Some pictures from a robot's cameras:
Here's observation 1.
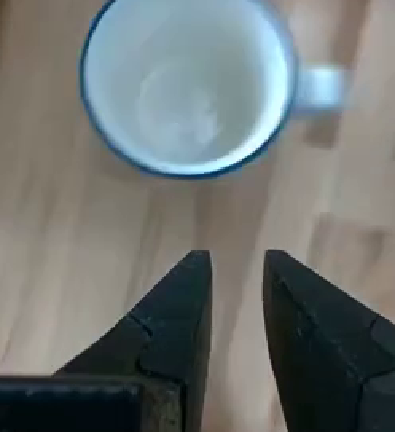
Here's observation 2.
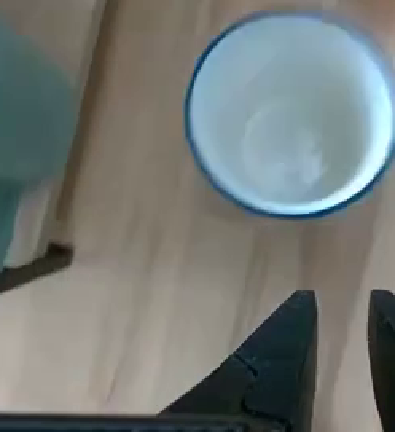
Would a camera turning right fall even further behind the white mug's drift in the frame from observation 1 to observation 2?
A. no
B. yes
A.
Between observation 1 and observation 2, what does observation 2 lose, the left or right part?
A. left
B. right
B.
